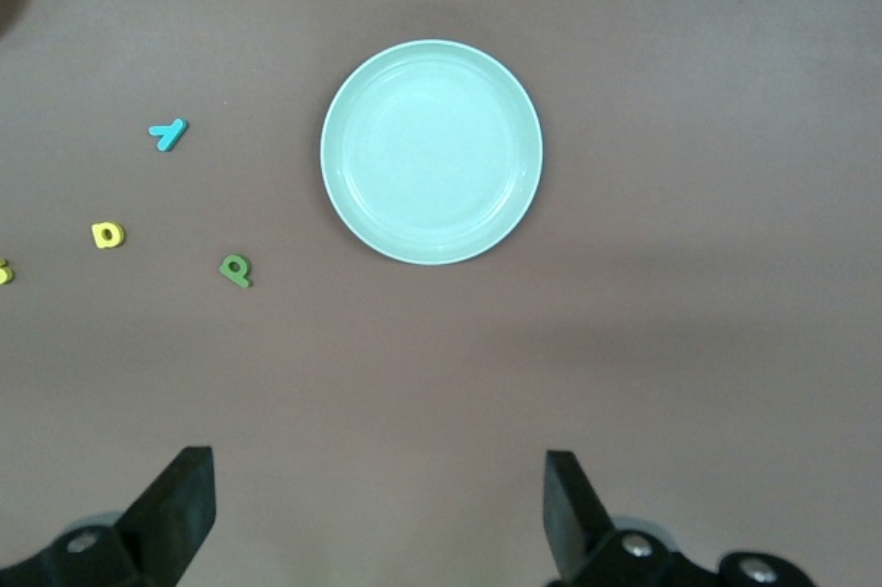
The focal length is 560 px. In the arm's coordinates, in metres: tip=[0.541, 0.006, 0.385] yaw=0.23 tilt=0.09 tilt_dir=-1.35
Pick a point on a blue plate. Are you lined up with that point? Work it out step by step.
Blue plate: at (433, 144)
Spot straight below the gripper: (406, 238)
Error right in the picture ~ 0.026 m
Error up in the picture ~ 0.088 m
Picture right, in the arm's axes = (cos(yaw), sin(yaw)) = (cos(0.23), sin(0.23)) = (0.974, 0.228)
Picture up, in the arm's axes = (-sin(yaw), cos(yaw)) = (-0.228, 0.974)
Move = error right * picture right + error up * picture up = 0.026 * (0.974, 0.228) + 0.088 * (-0.228, 0.974) = (0.005, 0.092) m
Goal = tip + move = (0.541, 0.006) + (0.005, 0.092) = (0.546, 0.098) m
Distance to move = sqrt(0.005**2 + 0.092**2) = 0.092 m
Lined up (within 0.02 m)? 0.092 >= 0.02, so no
